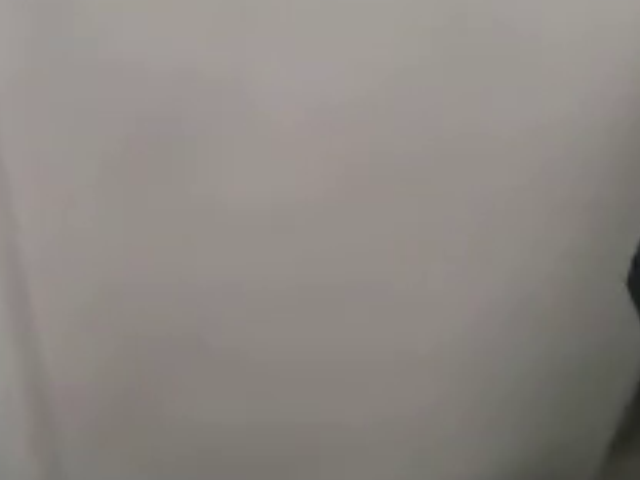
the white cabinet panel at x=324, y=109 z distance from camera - 52.8 cm.
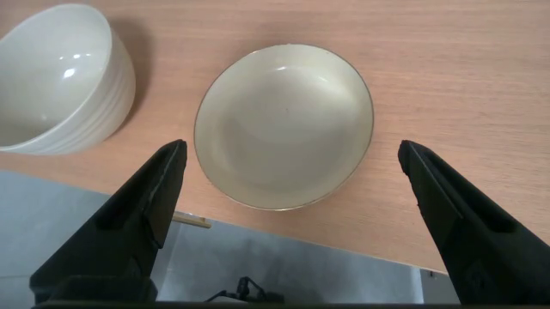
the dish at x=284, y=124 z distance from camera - 23.6 cm.
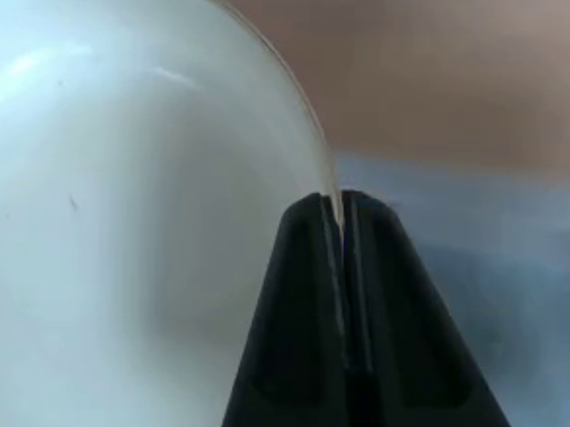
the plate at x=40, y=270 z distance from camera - 17.2 cm.
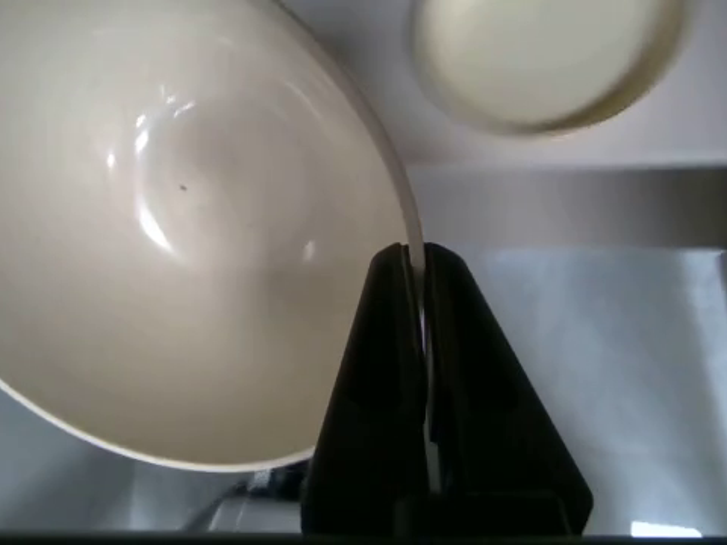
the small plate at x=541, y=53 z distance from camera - 29.9 cm.
